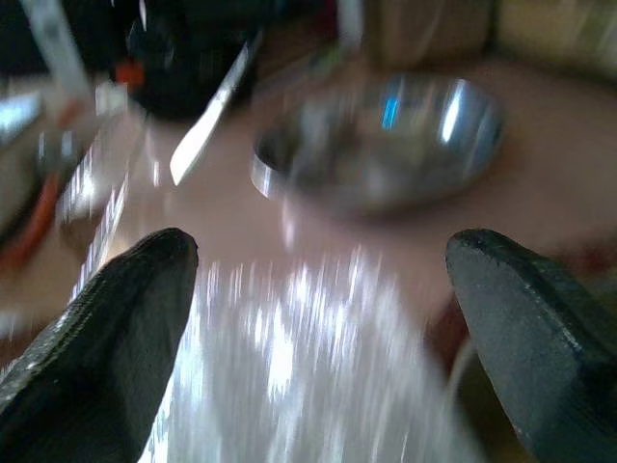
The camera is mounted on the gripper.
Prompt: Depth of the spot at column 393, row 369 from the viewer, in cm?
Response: About 11.9 centimeters from the camera.

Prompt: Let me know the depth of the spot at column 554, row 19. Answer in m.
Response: That's 0.321 meters.

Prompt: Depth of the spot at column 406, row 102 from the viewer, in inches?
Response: Close to 12.3 inches.

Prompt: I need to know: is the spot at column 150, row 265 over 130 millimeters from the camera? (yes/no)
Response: no

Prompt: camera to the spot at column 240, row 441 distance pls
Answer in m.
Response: Roughly 0.112 meters from the viewpoint.

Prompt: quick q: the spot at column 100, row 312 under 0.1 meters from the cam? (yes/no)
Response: yes

